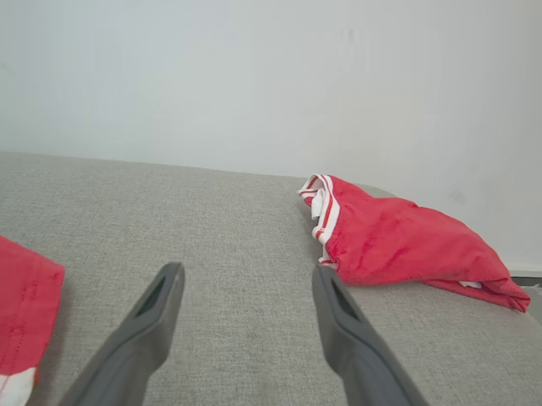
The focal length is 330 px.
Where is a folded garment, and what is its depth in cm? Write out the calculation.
Location: (399, 243)
Edges: (318, 222), (520, 288)
Size in pixels = sqrt((520 - 318)^2 + (288 - 222)^2) = 213 px
Actual size: about 19.3 cm
Depth = focal length * actual size / size in pixels = 330 * 19.3 / 213 = 29.9 cm
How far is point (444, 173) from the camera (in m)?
0.692
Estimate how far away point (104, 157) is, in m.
0.588
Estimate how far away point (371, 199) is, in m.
0.329
